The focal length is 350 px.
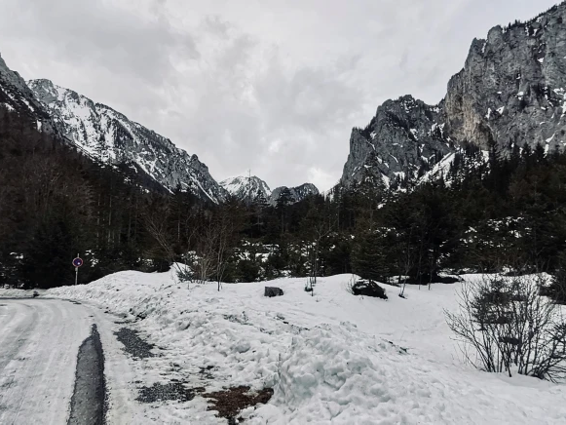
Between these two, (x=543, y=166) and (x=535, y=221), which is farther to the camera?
(x=543, y=166)

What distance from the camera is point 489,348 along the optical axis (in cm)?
677

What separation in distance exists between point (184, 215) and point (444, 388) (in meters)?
38.2

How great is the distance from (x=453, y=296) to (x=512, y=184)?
32.5 m

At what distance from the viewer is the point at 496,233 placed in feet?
103

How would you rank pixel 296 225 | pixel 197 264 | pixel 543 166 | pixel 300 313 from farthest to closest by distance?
pixel 296 225, pixel 543 166, pixel 197 264, pixel 300 313

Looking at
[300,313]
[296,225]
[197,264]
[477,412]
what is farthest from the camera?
[296,225]

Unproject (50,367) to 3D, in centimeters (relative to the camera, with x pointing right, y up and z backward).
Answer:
(-375, -251, -578)

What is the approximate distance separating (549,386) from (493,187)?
6309 cm

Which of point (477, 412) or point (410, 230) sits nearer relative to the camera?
point (477, 412)

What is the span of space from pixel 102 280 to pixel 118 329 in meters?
13.7

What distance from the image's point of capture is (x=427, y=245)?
2176cm

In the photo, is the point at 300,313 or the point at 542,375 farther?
the point at 300,313

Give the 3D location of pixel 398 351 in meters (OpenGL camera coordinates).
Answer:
(2.63, -3.14, -7.80)

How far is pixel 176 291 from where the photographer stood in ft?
41.3

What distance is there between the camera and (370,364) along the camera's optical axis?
4.79m

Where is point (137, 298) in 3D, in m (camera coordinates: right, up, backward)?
(-5.66, -3.38, -13.87)

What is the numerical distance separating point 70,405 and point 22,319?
26.0 ft

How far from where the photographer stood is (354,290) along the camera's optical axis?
14.5 metres

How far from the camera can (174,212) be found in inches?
1640

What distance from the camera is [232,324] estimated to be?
8.68 metres

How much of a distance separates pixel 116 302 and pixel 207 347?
924cm

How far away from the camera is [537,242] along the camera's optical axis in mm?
21933
